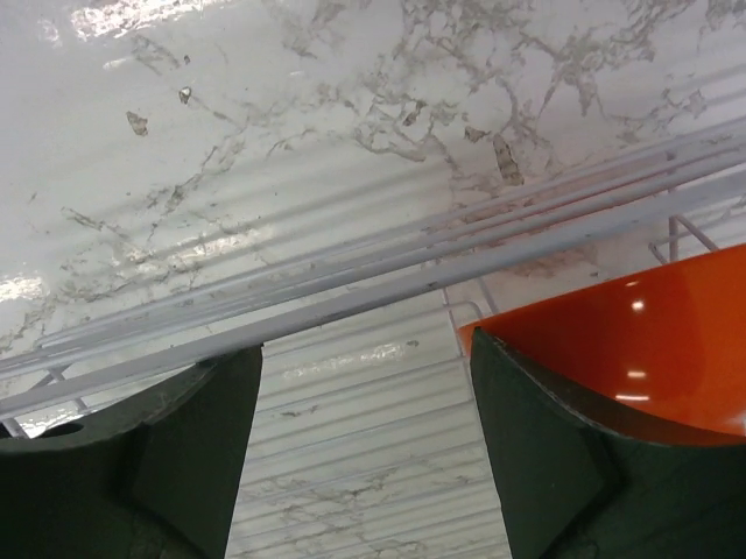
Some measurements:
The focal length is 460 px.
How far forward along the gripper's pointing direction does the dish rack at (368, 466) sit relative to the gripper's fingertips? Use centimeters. 1.6 cm
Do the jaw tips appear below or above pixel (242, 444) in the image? Above
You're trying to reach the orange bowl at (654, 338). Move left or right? Right
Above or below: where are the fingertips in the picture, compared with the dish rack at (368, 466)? Above
